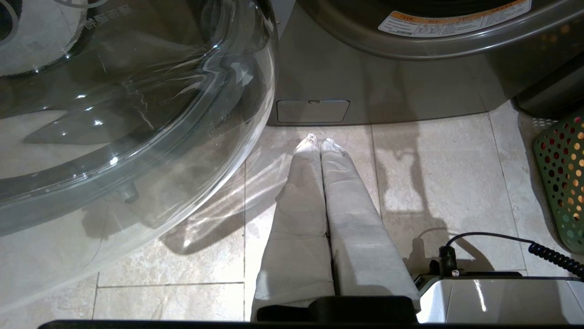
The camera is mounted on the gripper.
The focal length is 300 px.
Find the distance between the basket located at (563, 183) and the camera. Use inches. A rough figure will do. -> The basket located at (563, 183) appears at a camera distance of 27 inches.
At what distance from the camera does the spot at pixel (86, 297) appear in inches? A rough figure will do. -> Along the camera's viewing axis, the spot at pixel (86, 297) is 26 inches out.
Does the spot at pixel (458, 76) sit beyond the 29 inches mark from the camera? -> no
